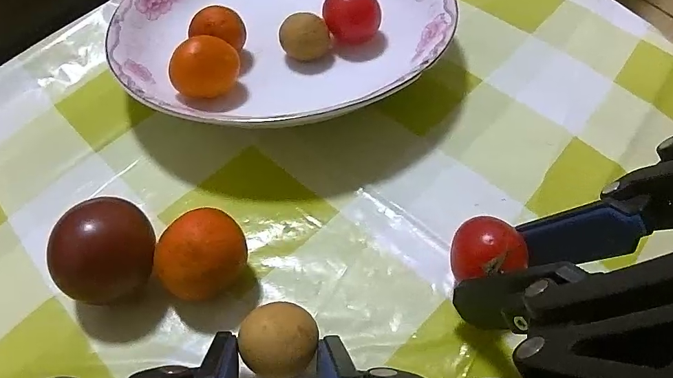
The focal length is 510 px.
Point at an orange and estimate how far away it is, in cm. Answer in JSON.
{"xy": [203, 247], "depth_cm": 17.3}
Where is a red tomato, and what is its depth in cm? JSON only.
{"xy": [351, 12], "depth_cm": 23.7}
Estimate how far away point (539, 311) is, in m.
0.107
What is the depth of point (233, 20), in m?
0.240
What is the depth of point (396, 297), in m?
0.184
